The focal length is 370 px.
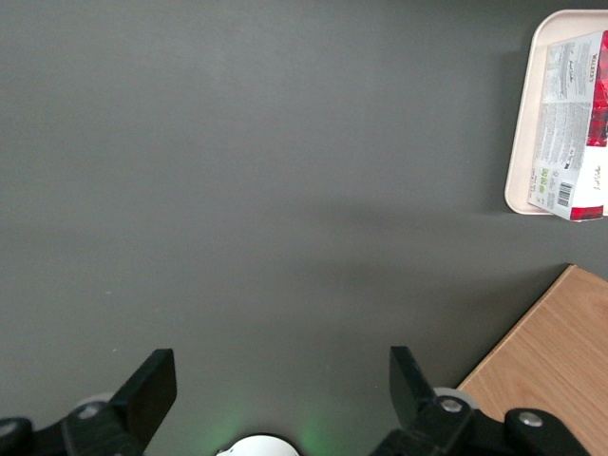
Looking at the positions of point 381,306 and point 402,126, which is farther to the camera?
point 381,306

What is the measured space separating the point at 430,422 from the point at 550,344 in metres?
0.548

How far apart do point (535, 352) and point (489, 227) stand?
0.196 meters

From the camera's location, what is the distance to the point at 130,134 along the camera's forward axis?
20.63 inches

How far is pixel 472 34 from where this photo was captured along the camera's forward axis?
0.476 metres

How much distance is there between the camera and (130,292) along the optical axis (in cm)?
60.5

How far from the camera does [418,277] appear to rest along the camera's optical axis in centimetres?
58.6

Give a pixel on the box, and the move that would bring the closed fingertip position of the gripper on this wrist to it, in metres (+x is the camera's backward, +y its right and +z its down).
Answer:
[570,124], offset (-0.280, 0.332, -0.183)

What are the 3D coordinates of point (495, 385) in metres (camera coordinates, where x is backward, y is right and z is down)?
(-0.573, 0.295, 0.238)

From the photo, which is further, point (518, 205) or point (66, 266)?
point (66, 266)

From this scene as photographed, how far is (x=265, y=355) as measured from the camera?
63.9 cm

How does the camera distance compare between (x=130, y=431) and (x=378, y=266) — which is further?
(x=378, y=266)

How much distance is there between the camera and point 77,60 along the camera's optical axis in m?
0.494

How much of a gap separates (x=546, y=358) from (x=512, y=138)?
12.47 inches

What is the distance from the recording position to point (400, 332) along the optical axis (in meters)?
0.619

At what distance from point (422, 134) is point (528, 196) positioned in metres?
0.184

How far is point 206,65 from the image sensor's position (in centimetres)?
49.4

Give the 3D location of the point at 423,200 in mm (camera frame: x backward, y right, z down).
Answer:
(-547, 173, -48)
